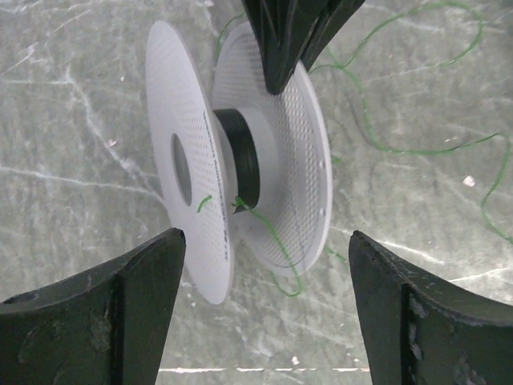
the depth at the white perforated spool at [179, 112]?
203 millimetres.
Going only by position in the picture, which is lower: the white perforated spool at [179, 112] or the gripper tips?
The gripper tips.
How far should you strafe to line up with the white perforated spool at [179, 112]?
Left by 53 millimetres.
